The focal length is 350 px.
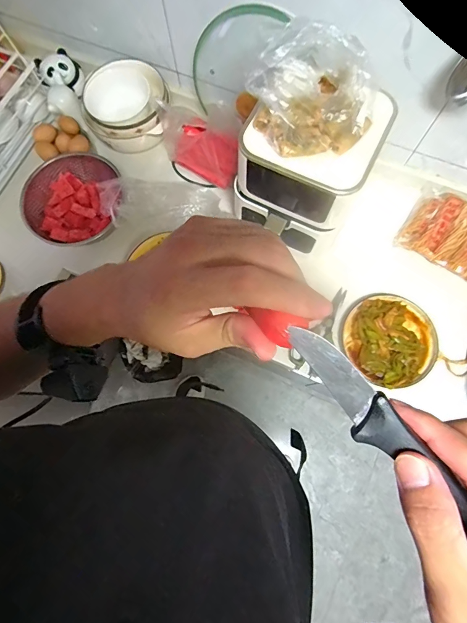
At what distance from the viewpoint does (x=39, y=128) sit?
2.874ft

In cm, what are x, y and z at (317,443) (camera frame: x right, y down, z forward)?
(35.5, 56.0, 148.5)

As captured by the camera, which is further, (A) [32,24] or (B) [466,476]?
(A) [32,24]

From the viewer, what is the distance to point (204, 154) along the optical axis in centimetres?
81.9

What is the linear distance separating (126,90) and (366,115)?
0.579 meters

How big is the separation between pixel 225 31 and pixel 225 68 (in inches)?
2.69

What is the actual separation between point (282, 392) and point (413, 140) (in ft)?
3.406

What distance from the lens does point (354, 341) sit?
76.4 centimetres

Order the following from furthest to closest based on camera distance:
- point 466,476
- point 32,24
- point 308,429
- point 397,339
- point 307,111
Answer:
point 308,429, point 32,24, point 397,339, point 307,111, point 466,476

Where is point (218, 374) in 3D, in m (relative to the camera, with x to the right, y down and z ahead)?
(-0.067, 0.280, 1.547)

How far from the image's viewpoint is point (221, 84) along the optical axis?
2.704 feet

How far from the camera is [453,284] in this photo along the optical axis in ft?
2.629

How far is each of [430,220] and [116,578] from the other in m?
0.892

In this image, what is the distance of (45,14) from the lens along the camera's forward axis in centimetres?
91.5

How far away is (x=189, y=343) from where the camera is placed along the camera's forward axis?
8.57 inches

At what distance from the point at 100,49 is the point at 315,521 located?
181.2 cm

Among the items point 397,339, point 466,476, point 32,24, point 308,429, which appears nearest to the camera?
point 466,476

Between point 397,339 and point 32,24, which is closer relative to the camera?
point 397,339

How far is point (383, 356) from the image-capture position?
0.745 meters

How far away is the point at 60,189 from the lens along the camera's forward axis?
33.91 inches

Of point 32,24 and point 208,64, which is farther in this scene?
point 32,24

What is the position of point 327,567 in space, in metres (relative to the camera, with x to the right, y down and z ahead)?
(0.362, 0.981, 1.344)

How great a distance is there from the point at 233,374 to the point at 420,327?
90.1 centimetres
